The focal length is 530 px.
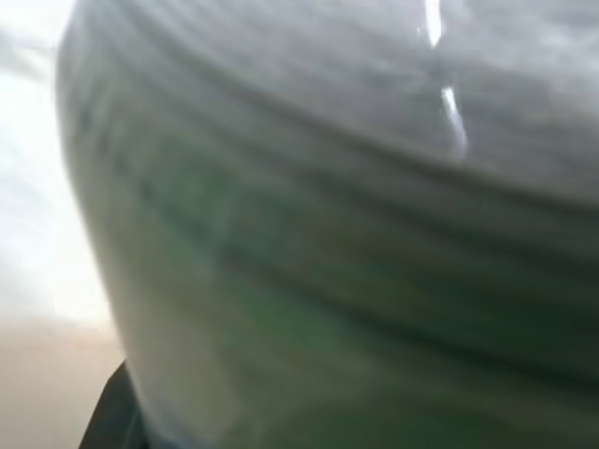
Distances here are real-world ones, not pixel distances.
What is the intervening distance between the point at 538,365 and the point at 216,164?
0.075 metres

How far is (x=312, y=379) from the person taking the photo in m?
0.098

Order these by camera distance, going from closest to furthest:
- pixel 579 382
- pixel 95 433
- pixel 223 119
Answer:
pixel 95 433
pixel 579 382
pixel 223 119

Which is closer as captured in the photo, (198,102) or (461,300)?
(461,300)

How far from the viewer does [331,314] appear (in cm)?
10.0

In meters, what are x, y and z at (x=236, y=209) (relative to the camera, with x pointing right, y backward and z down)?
(-0.012, -0.106, -0.003)

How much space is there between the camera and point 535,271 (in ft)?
0.338

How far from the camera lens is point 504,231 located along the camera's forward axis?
0.109 m

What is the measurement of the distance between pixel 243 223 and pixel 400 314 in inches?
1.38

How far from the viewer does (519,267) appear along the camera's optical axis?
0.339ft

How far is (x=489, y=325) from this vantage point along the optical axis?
0.096 m

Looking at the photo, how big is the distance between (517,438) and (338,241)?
48 millimetres

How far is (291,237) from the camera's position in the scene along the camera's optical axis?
0.337 feet

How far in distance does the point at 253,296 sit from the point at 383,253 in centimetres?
2.7

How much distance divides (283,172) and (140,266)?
0.123 ft

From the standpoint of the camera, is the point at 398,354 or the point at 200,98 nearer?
the point at 398,354

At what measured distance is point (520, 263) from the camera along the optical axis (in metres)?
0.104

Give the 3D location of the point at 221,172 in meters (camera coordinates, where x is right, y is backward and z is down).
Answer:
(-0.016, -0.112, -0.011)

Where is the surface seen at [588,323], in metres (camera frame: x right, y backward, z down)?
(0.055, -0.098, 0.019)

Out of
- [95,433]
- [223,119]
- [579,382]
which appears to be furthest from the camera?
[223,119]

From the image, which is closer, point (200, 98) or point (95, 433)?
point (95, 433)

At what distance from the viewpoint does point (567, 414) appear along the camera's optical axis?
3.57 inches

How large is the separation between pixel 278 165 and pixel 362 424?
56mm
